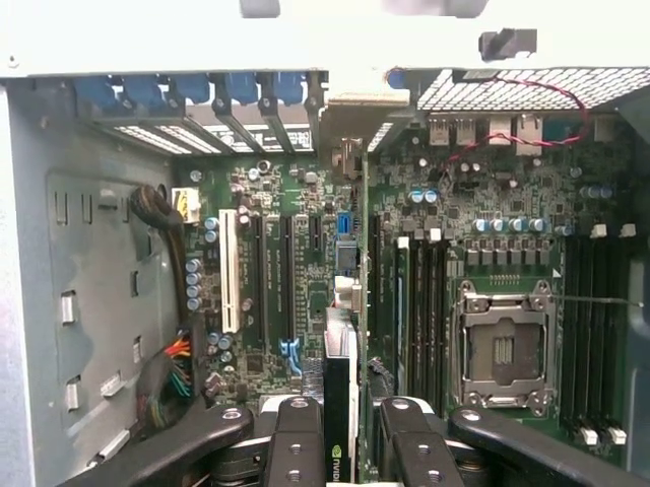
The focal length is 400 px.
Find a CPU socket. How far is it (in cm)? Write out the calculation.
Position in the image: (509, 347)
Endpoints: (507, 294), (507, 407)
Span in pixels = 407 − 294 = 113 px
Actual span ≈ 8.4 cm
Depth = focal length × actual span / span in pixels = 400 × 8.4 / 113 = 29.7 cm
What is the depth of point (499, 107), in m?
0.237
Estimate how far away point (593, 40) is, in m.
0.132
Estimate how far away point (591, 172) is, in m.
0.283
